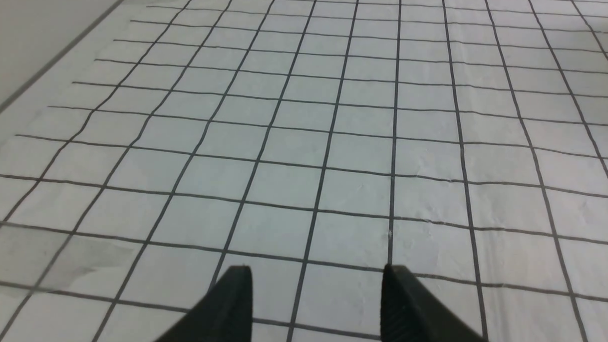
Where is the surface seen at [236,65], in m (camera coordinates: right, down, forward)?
(-0.066, -0.103, 0.442)

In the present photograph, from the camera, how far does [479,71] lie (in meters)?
0.422

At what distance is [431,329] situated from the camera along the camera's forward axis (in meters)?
0.084

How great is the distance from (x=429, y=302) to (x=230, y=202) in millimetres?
223

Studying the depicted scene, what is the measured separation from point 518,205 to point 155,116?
287 millimetres

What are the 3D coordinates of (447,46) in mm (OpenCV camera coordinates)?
(144, -126, 459)

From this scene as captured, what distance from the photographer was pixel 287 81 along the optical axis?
1.371ft

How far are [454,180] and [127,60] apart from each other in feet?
1.102

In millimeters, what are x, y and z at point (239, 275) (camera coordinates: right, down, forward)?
(-15, 25, 105)

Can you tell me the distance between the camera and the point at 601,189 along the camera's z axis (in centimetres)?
30.7

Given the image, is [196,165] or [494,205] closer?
[494,205]

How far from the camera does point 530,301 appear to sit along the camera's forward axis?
0.807ft

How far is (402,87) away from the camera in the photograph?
405 millimetres

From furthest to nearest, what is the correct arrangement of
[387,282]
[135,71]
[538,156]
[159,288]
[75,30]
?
[75,30] → [135,71] → [538,156] → [159,288] → [387,282]

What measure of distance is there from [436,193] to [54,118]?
1.036 feet

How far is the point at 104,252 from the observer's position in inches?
10.89

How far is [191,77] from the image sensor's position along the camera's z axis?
0.427m

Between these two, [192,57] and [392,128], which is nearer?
[392,128]

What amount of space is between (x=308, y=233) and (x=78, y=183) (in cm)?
17.1

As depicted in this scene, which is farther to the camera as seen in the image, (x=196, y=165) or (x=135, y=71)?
(x=135, y=71)

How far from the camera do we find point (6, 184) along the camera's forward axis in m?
0.323

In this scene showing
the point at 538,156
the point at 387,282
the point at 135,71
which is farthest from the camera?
the point at 135,71

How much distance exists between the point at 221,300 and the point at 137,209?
23.0 centimetres
